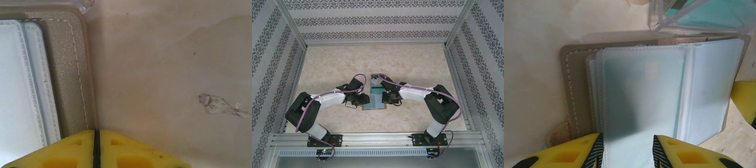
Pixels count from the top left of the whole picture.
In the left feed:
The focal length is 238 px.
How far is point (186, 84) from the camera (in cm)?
7.9
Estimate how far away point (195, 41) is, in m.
0.07
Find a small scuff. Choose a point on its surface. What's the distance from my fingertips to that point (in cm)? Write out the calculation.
Where the fingertips would meet: at (97, 142), depth ≈ 9.3 cm
Small scuff: at (222, 105), depth ≈ 7.8 cm
Forward = object depth − fingertip depth = 7.8 − 9.3 = -1.5 cm
Right of the fingertips ≈ 4.1 cm
Down from the fingertips ≈ -1.8 cm
Straight-line distance = √(forward² + right² + down²) = √((-1.5)² + 4.1² + (-1.8)²) = 4.7 cm
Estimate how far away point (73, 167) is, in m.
0.07
